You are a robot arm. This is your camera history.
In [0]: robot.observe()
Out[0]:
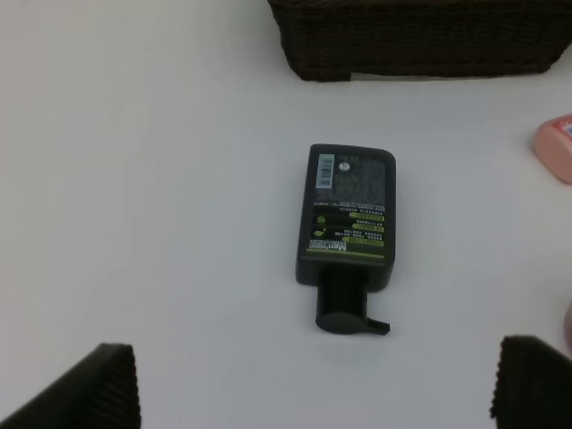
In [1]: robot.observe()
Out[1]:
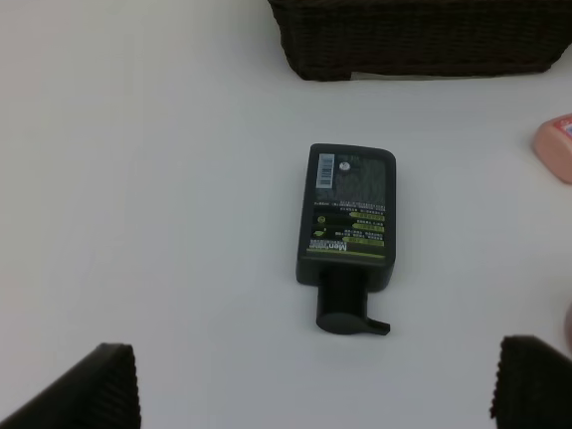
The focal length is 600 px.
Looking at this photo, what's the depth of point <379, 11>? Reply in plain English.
44.9 centimeters from the camera.
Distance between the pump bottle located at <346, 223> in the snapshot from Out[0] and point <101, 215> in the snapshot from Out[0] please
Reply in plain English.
Close to 18.0 centimeters.
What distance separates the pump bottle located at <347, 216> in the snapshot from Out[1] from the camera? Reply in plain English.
About 40.3 centimeters.
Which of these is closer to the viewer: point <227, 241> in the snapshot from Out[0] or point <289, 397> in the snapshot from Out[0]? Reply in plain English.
The nearer one is point <289, 397> in the snapshot from Out[0].
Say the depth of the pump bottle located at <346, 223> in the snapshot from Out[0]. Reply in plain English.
Its depth is about 40.1 centimeters.
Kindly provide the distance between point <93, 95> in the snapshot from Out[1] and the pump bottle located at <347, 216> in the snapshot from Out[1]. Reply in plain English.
approx 24.9 centimeters
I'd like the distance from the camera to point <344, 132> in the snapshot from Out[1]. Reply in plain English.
It's 49.3 centimeters away.
